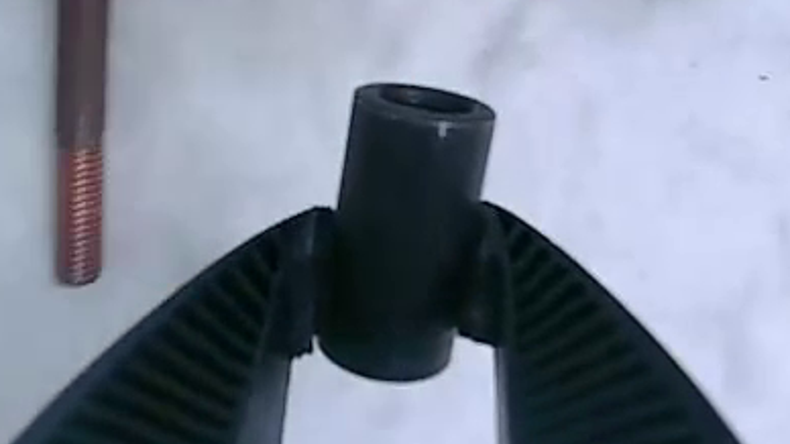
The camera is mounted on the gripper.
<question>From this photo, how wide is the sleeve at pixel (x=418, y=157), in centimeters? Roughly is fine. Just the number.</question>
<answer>2</answer>
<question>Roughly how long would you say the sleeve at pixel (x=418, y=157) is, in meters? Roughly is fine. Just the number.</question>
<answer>0.04</answer>
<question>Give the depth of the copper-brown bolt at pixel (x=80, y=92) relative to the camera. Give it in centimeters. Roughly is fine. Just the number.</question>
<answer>17</answer>
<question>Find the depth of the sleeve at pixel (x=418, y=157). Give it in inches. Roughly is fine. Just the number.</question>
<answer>5</answer>
